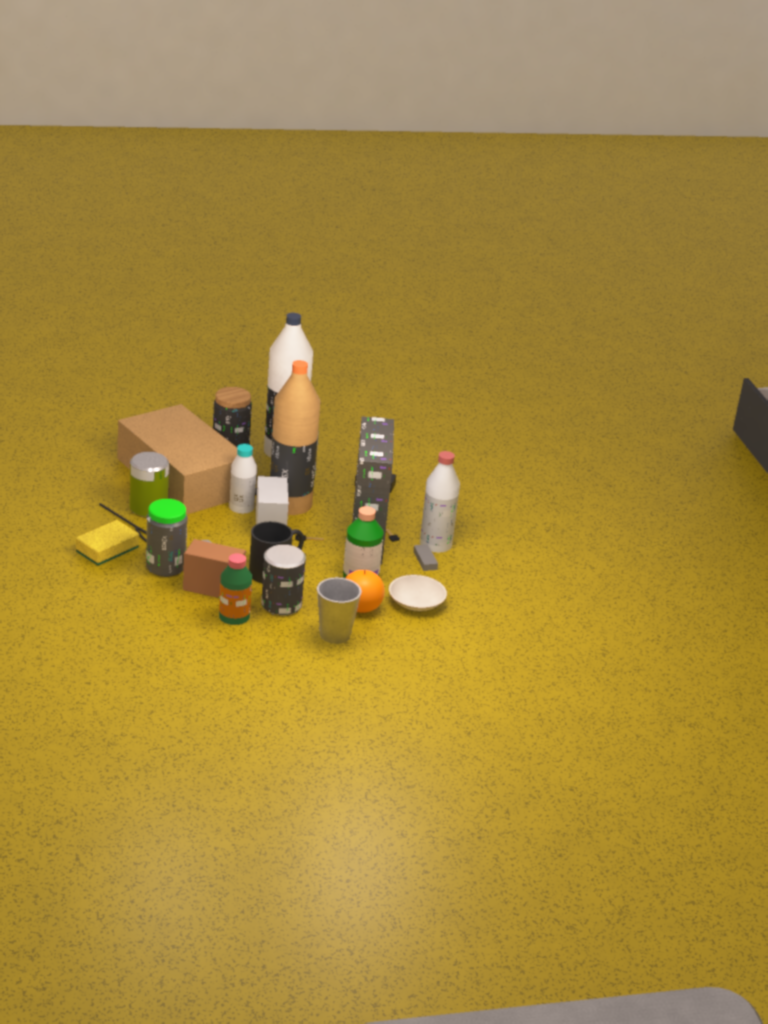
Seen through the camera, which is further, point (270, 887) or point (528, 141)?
point (528, 141)

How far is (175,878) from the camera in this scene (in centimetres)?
248.9

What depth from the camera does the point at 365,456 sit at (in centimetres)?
315.9

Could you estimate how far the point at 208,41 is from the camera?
518.2 centimetres

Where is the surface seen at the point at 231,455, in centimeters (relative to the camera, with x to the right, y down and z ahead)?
(-30.1, -11.2, 338.5)

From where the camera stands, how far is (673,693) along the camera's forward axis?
9.802 feet

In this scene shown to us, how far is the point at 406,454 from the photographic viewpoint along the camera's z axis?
3.64m

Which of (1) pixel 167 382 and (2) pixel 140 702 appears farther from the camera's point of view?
(1) pixel 167 382

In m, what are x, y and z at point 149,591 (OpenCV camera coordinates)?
(-0.426, 0.144, 3.114)

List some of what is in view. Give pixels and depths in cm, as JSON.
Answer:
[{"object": "box", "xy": [184, 452], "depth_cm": 337.8}, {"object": "block", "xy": [206, 566], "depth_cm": 308.7}]

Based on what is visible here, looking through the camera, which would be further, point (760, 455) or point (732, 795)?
point (760, 455)

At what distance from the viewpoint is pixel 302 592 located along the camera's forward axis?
308.8cm

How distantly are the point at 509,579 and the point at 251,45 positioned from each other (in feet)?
8.46

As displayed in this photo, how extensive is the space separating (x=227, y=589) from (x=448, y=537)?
19.87 inches

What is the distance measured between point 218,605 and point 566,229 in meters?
2.16

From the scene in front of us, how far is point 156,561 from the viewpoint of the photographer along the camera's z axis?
313.8cm

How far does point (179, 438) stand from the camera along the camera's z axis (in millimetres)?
3425

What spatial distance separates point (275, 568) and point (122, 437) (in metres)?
0.61
